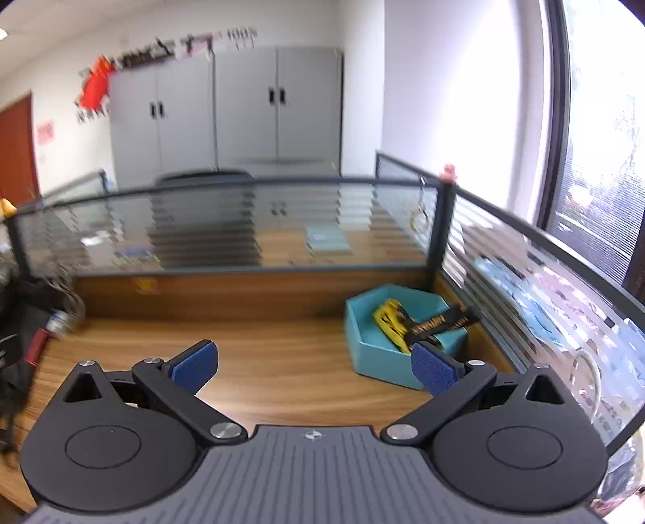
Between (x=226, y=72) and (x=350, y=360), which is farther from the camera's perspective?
(x=226, y=72)

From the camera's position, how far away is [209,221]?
2.226ft

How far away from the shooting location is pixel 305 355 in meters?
0.667

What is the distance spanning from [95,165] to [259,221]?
114.35 inches

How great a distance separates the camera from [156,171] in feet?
7.044

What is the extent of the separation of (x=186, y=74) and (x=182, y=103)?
0.808 ft

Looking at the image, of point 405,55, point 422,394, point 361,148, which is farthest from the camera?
point 361,148

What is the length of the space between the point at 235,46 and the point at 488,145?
87.79 inches

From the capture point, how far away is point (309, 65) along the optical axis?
6.084ft

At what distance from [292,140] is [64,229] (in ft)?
6.000

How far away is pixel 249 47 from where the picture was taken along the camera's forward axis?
6.815ft

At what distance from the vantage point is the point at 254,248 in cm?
71.9

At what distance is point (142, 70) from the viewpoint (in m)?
1.723

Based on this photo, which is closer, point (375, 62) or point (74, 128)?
point (375, 62)

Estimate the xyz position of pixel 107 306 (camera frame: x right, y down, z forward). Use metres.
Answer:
(-0.601, 0.102, 0.714)

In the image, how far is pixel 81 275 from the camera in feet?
2.162

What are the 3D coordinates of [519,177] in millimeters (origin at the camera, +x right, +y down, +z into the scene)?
(1138, -522, 1351)

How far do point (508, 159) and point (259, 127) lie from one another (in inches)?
67.44

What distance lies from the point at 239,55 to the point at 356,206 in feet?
6.324

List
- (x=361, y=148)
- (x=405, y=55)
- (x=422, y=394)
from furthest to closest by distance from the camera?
(x=361, y=148)
(x=405, y=55)
(x=422, y=394)

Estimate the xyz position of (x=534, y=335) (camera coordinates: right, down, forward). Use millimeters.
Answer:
(389, 115, 425)

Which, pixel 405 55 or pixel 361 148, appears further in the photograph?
pixel 361 148

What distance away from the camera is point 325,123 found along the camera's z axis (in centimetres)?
208.3
